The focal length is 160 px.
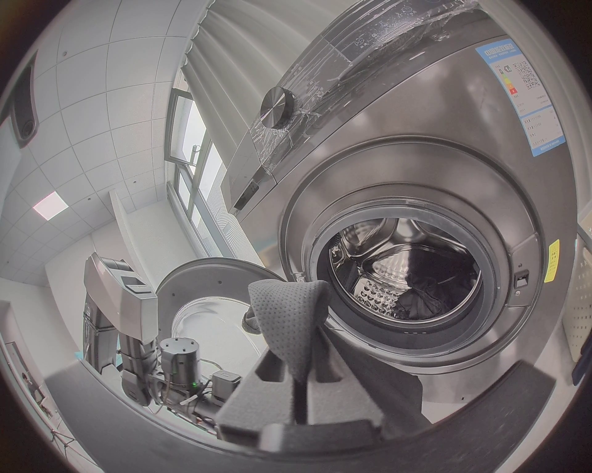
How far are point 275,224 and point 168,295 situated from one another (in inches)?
12.03

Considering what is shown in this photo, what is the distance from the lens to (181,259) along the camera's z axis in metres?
2.942

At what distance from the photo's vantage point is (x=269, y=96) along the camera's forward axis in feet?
0.569

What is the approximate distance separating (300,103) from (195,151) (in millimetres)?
2389

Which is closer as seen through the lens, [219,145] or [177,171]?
[219,145]

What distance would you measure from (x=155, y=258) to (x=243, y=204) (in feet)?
11.837

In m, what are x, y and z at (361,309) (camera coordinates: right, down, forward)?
(0.164, 0.184, 0.364)

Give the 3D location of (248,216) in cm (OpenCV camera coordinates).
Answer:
(-11.1, -4.6, 36.0)

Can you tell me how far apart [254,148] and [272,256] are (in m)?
0.232

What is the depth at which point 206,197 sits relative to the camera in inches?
94.14

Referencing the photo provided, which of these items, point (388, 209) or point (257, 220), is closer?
point (388, 209)

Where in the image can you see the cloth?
(287, 314)

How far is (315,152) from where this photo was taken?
0.188m

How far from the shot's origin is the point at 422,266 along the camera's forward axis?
1.395 feet

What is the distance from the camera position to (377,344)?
0.285m

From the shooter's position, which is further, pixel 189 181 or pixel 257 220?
pixel 189 181

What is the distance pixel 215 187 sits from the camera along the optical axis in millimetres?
2016

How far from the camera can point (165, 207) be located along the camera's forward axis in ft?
9.646
